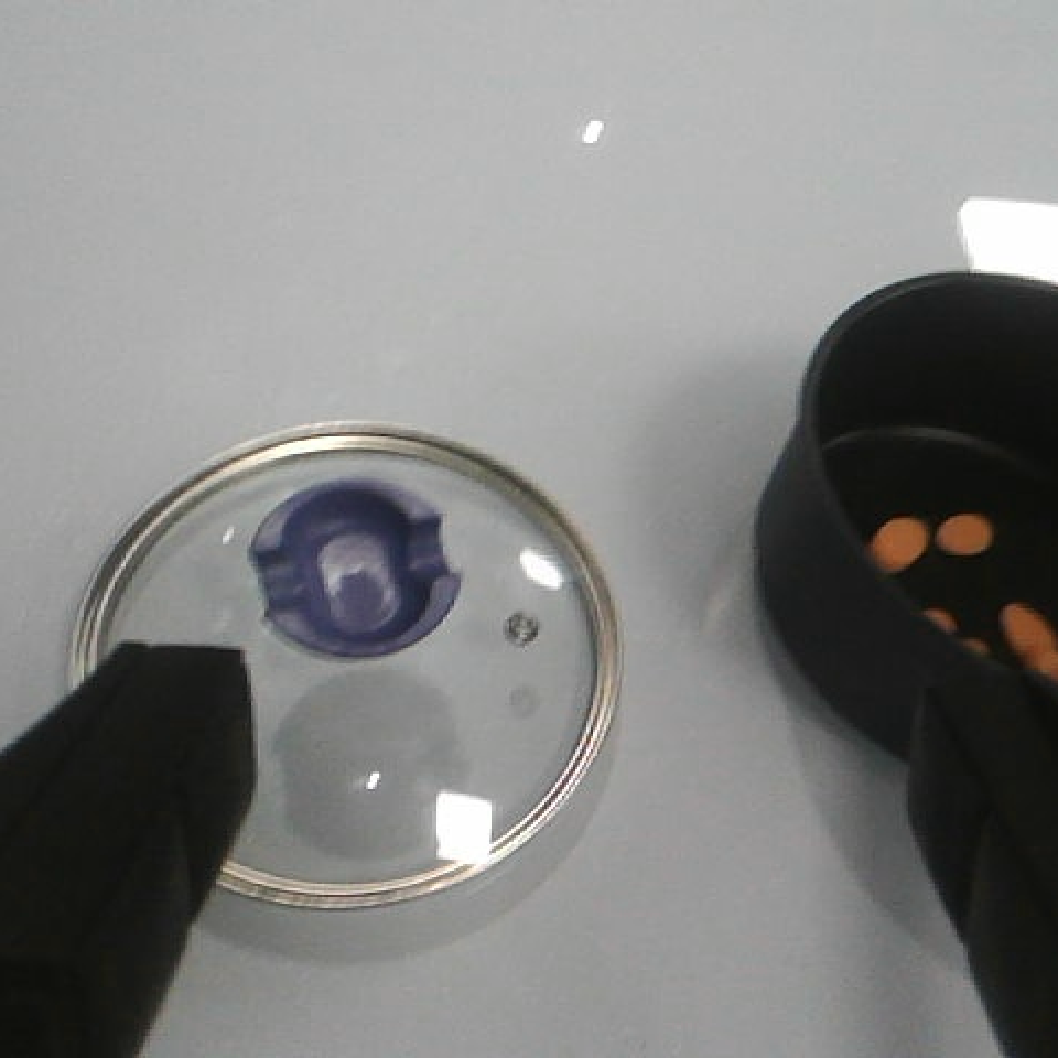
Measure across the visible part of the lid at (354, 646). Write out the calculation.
True size ≈ 16.7 cm
Edge pixels: (219, 461), (506, 855)
Size in the image = √((506 - 219)² + (855 - 461)²) = 487 px
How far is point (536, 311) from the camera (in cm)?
44.2
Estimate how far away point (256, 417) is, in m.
0.39
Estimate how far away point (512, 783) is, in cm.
33.9
